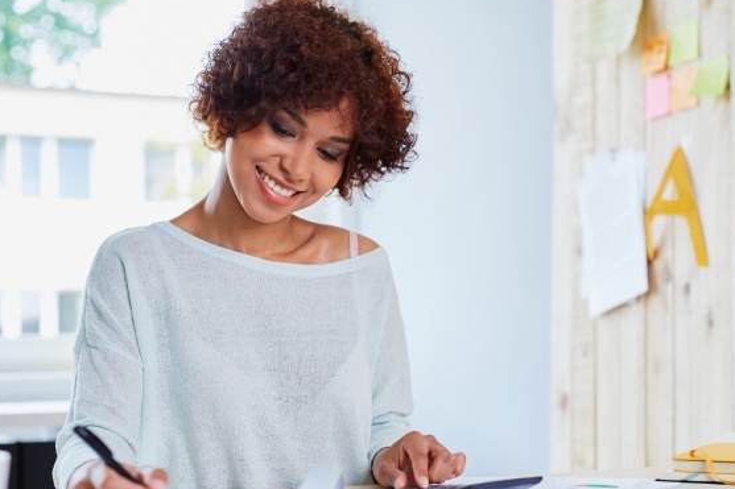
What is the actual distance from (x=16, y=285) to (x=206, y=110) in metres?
1.34

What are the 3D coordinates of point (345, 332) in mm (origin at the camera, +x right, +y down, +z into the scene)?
(-33, 132, 1405)

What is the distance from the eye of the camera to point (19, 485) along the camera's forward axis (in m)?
2.10

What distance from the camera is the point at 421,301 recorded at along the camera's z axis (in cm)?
264

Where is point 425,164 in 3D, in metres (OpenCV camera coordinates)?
(0.16, -0.22, 2.62)

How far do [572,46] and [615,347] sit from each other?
2.24 feet

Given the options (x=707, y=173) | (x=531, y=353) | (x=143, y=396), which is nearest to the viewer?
(x=143, y=396)

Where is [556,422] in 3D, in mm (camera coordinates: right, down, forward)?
(434, 410, 2158)

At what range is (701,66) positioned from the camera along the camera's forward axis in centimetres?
173

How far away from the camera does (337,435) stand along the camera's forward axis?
1.35 metres

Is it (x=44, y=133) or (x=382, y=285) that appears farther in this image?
(x=44, y=133)

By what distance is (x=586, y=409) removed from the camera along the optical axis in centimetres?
205

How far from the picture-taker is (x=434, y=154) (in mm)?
2601

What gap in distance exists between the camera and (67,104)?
2.54 meters

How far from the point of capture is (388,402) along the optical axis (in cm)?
143

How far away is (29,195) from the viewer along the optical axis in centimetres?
252

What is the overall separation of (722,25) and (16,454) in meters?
1.72

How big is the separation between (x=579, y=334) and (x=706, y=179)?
500mm

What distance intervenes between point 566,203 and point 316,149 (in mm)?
973

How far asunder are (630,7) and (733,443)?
1032mm

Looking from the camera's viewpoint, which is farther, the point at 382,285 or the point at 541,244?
the point at 541,244

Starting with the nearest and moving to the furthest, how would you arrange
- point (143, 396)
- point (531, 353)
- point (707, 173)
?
point (143, 396)
point (707, 173)
point (531, 353)
